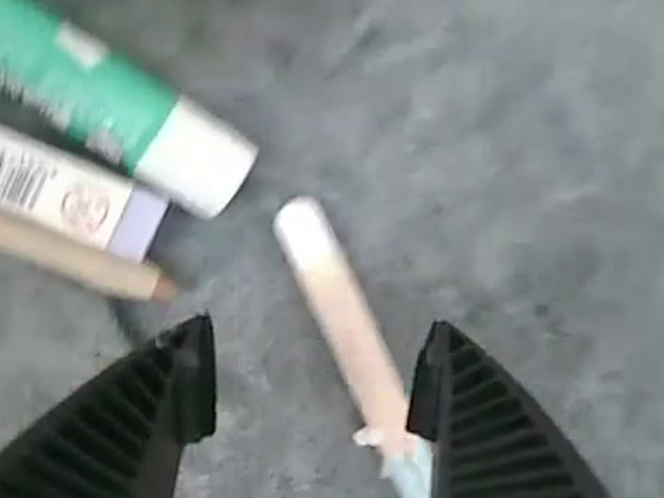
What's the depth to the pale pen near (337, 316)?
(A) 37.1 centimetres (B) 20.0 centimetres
B
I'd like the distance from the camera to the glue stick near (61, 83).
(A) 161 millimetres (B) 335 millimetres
A
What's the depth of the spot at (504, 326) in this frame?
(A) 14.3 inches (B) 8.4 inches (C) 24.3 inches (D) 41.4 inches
B
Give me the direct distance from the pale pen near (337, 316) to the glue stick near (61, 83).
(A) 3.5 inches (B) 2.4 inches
A
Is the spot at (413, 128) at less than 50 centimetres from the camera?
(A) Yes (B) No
A
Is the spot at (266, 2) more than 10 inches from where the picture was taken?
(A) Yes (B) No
B
